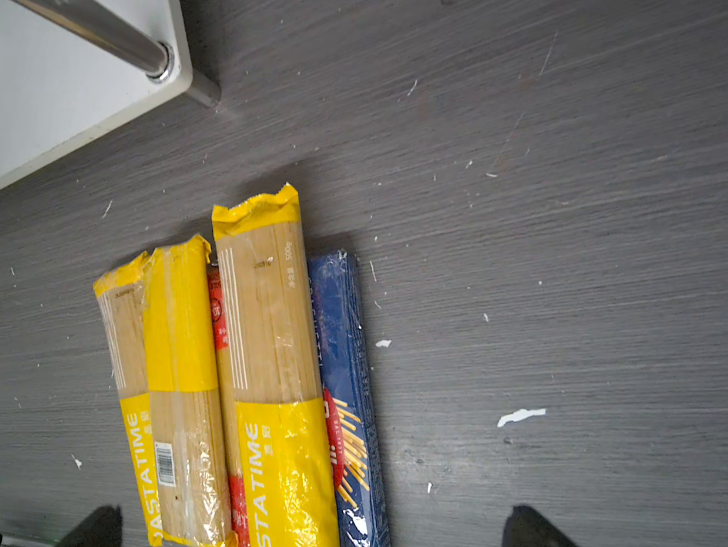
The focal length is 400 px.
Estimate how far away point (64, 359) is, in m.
0.493
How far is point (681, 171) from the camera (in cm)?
25.0
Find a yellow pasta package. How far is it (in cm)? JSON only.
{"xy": [277, 385], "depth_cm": 30.8}
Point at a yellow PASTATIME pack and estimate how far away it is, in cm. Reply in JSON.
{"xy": [289, 476], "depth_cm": 30.5}
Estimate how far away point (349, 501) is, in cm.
31.6
